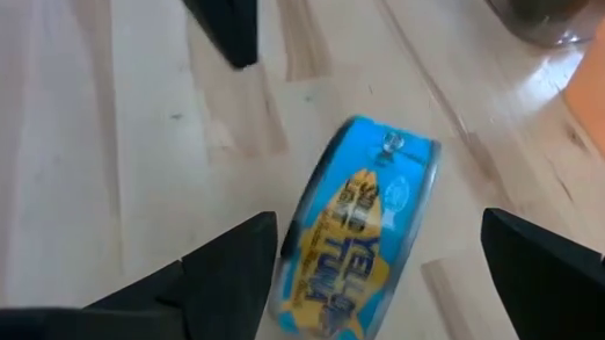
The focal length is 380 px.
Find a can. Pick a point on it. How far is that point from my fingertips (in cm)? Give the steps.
Where the fingertips would meet: pixel (389, 230), depth ≈ 10.9 cm
Can: pixel (355, 239), depth ≈ 10.3 cm
Ahead = object depth − fingertip depth = 10.3 − 10.9 = -0.6 cm
Right of the fingertips ≈ -1.0 cm
Down from the fingertips ≈ 0.1 cm
Straight-line distance = √(ahead² + right² + down²) = √((-0.6)² + (-1.0)² + 0.1²) = 1.2 cm
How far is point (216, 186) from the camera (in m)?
0.193
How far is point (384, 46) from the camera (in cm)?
25.6
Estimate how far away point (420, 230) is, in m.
0.193
